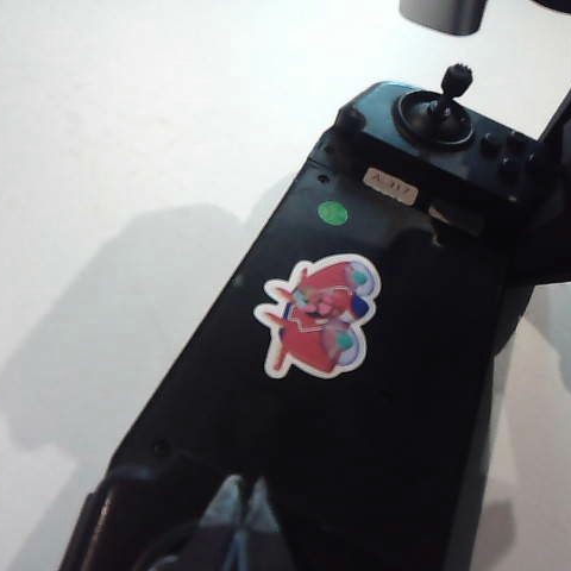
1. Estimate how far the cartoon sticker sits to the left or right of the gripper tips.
Right: 1.5cm.
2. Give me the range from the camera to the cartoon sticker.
About 15.7cm.
